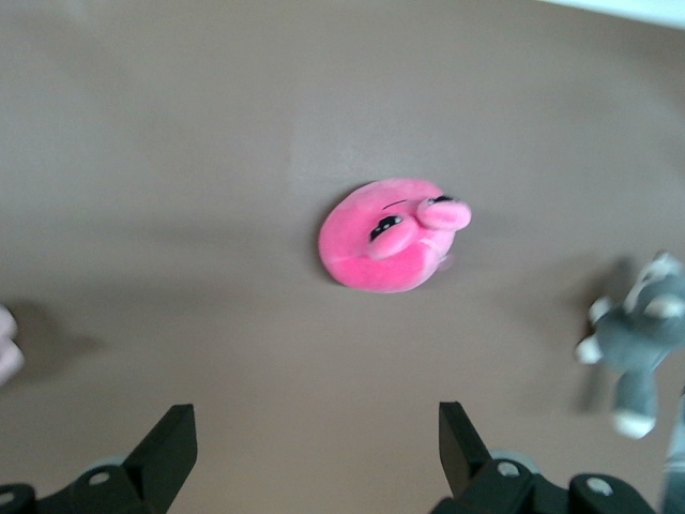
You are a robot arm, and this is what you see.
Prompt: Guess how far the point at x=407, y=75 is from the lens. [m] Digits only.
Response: 0.615

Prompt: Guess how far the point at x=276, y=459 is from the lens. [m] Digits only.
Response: 0.676

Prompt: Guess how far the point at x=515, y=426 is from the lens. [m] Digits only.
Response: 0.738

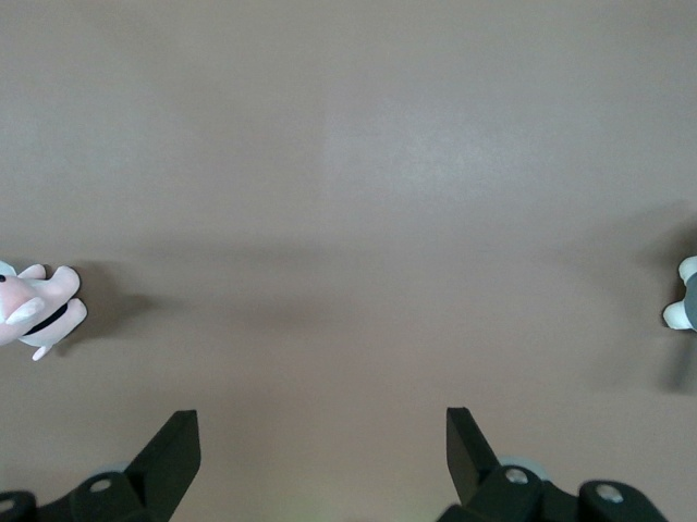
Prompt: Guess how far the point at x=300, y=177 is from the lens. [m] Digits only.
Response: 0.617

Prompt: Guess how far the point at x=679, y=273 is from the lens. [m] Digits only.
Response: 0.630

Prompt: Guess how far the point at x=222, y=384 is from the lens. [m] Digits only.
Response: 0.670

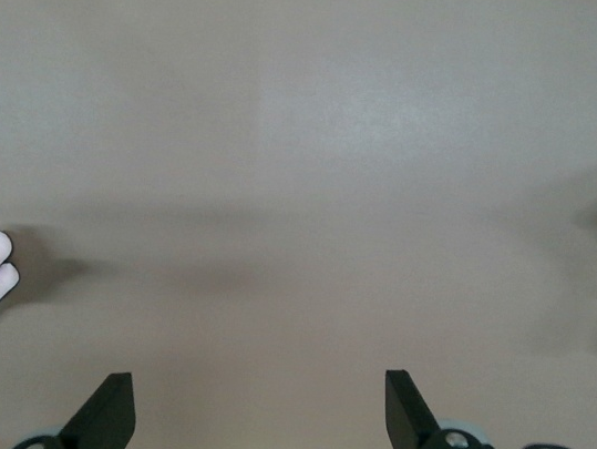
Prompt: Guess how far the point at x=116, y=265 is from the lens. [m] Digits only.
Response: 0.644

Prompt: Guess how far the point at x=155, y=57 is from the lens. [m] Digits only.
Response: 0.597

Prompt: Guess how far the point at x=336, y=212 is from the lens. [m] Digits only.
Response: 0.634

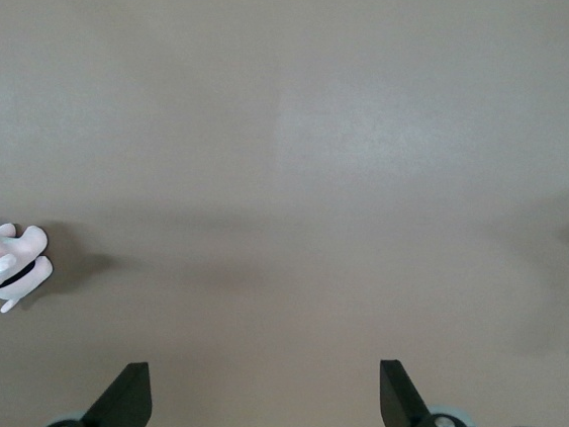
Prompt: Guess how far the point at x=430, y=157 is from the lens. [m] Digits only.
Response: 0.620

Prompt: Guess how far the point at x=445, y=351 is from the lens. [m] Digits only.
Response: 0.655

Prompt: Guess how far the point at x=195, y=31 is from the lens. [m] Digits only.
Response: 0.609

